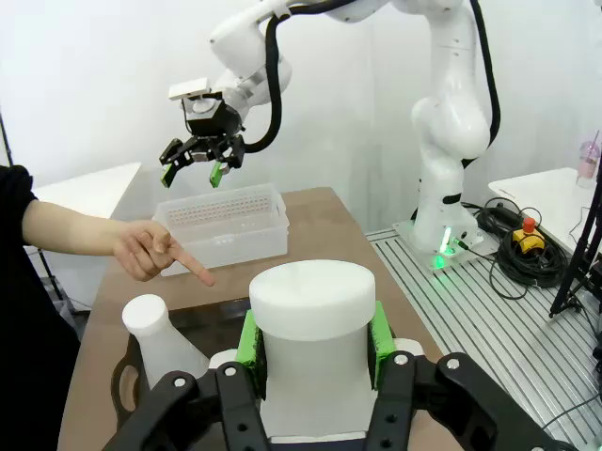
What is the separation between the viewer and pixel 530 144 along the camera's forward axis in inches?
71.02

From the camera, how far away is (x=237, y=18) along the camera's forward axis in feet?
1.760

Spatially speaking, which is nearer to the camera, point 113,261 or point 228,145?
point 228,145

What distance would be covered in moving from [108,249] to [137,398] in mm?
231

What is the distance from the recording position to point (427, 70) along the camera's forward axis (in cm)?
157.8

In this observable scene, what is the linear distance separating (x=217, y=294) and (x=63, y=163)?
1.128 m

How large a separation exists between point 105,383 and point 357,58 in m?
1.606

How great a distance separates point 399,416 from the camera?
0.082 metres

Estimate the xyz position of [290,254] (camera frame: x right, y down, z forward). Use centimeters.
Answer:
(-2.2, 4.9, 70.1)

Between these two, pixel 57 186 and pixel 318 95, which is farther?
pixel 318 95

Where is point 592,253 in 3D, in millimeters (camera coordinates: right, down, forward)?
(799, 63, 686)

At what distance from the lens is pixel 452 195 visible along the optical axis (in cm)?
81.0

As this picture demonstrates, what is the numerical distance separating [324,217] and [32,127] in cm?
128.9

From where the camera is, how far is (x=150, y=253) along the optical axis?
1.472 feet

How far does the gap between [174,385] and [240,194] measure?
0.736 m

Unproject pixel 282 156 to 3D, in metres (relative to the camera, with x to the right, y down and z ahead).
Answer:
(-0.086, -0.353, 1.601)

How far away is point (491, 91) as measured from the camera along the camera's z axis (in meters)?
0.651

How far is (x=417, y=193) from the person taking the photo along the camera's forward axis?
1.874 metres

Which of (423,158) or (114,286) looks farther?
(423,158)

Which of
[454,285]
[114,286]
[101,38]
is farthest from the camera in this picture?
[101,38]

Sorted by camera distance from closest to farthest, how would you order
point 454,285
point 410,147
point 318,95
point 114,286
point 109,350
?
point 109,350, point 114,286, point 454,285, point 318,95, point 410,147

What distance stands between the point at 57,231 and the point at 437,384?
1.945 ft

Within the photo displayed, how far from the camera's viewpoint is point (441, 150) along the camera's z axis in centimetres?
78.1
